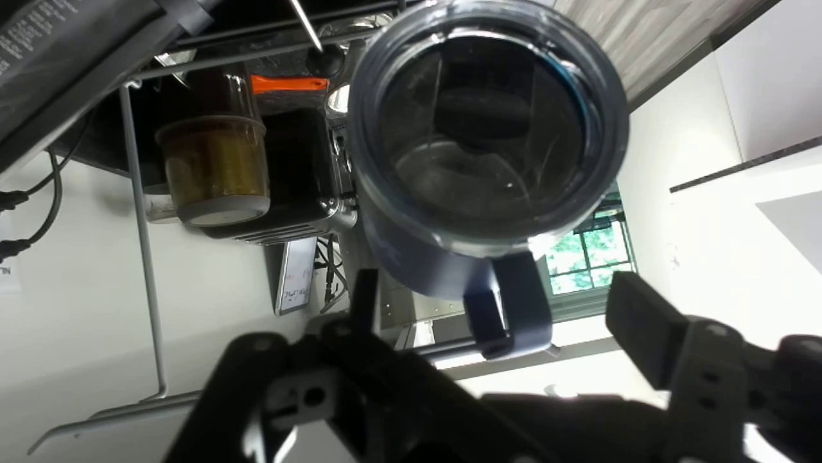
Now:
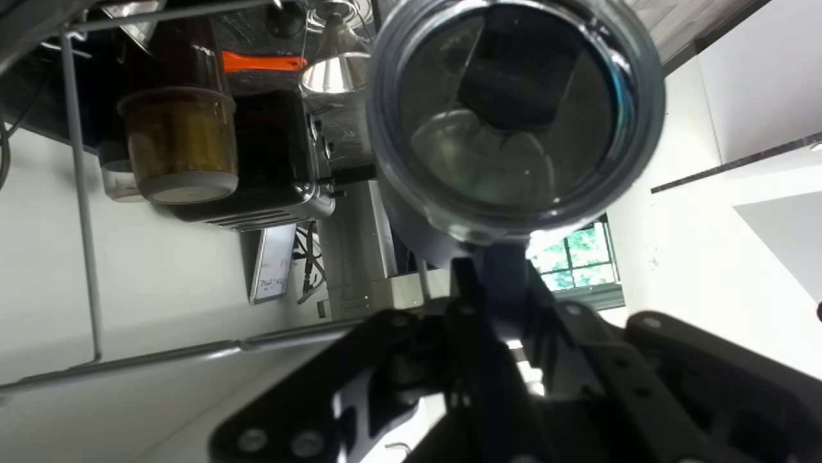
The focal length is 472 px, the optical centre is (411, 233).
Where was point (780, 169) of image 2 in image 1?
[803, 165]
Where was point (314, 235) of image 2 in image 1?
[335, 244]
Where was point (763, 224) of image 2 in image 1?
[786, 220]
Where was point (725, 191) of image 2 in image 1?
[747, 188]
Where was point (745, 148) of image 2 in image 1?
[767, 144]
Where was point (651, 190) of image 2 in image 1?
[670, 189]
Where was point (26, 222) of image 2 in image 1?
[71, 247]
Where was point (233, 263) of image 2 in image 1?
[258, 276]
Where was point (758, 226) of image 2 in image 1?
[781, 223]
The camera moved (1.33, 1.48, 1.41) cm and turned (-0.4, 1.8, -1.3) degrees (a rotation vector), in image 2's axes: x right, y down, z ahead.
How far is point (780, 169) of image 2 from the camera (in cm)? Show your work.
In image 1: (803, 165)
Lens distortion: small
Corrected for the turn = (803, 165) rotated by (0.4, -1.8, 1.3) degrees = (780, 172)
Parallax in y = 172 - 169 = 3 px, too small to triangulate
Depth by eye ≈ 303.3 cm
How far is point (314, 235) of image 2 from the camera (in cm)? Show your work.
In image 1: (335, 244)
Lens distortion: small
Corrected for the turn = (335, 244) rotated by (0.4, -1.8, 1.3) degrees = (320, 239)
Parallax in x = 320 - 314 = 6 px, too small to triangulate
Depth by eye ≈ 157.6 cm
